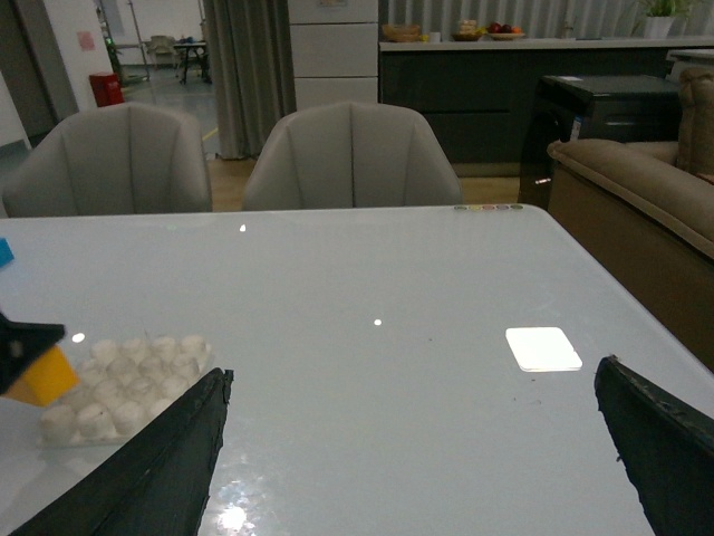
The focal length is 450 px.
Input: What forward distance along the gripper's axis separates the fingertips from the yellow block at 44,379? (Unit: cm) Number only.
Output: 17.7
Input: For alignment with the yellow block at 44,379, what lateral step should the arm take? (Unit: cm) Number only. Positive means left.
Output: +25.1
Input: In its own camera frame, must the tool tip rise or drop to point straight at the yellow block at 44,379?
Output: down
